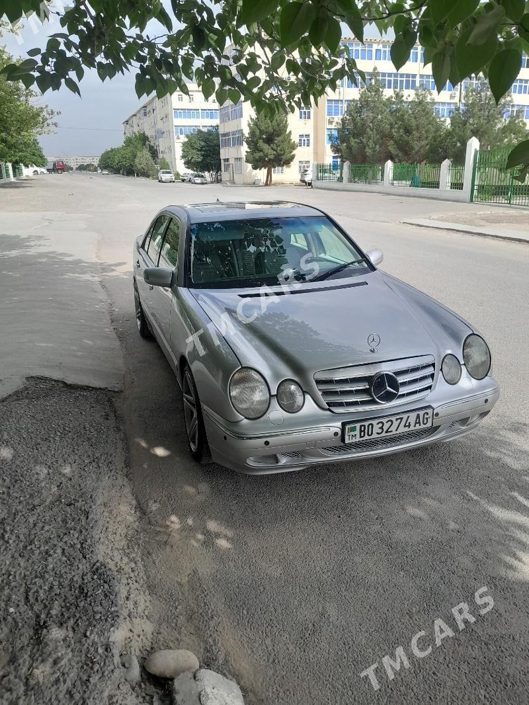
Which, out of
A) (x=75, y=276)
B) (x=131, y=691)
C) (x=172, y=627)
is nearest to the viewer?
(x=131, y=691)

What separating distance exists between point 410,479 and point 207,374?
1.47m

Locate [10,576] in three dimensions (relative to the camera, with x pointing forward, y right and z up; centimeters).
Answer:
(254, -118, -104)

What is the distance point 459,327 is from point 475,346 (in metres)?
0.16

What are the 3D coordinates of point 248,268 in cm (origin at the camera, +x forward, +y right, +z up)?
(425, -12, 65)

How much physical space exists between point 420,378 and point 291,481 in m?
1.06

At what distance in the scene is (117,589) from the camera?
2.55 m

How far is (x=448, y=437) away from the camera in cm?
343

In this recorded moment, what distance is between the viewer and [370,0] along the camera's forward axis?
506cm

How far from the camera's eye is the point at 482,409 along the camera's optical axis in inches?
134

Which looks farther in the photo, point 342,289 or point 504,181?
point 504,181

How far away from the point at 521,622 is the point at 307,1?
2.61 metres

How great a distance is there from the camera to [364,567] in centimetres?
277

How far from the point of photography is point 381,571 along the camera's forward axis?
8.98 feet

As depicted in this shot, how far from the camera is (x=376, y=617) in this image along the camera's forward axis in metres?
2.47

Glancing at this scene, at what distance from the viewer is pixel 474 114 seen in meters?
37.7

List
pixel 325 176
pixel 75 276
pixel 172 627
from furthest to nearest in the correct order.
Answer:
pixel 325 176
pixel 75 276
pixel 172 627

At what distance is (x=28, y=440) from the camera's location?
3822 millimetres

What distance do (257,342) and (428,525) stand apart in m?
1.42

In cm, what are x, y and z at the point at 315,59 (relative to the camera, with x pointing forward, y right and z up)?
(522, 48, 279)

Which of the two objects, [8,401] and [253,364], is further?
[8,401]

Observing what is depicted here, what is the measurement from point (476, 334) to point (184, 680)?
2.61 meters

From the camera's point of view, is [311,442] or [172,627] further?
[311,442]
